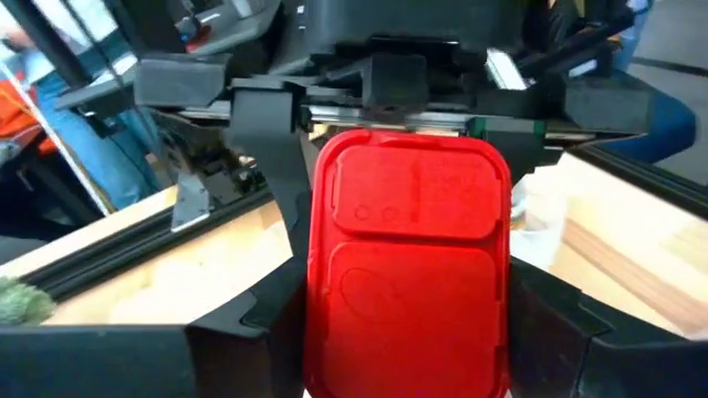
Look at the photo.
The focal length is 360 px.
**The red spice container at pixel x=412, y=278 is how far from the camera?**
About 8.0 centimetres from the camera.

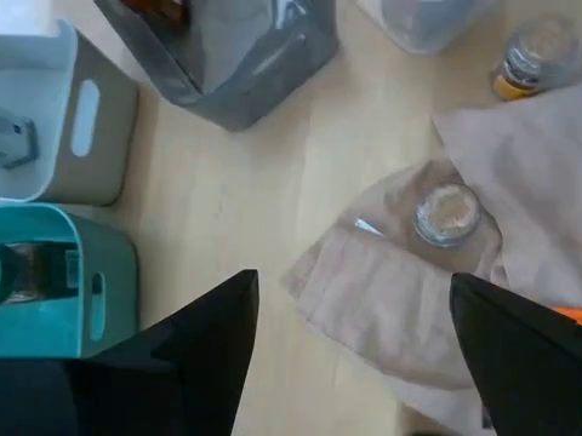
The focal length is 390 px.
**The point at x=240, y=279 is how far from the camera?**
About 9.9 centimetres from the camera.

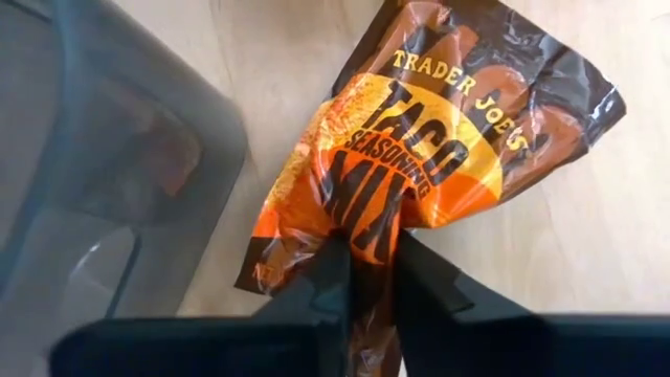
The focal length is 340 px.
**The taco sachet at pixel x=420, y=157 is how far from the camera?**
About 9.5 centimetres from the camera.

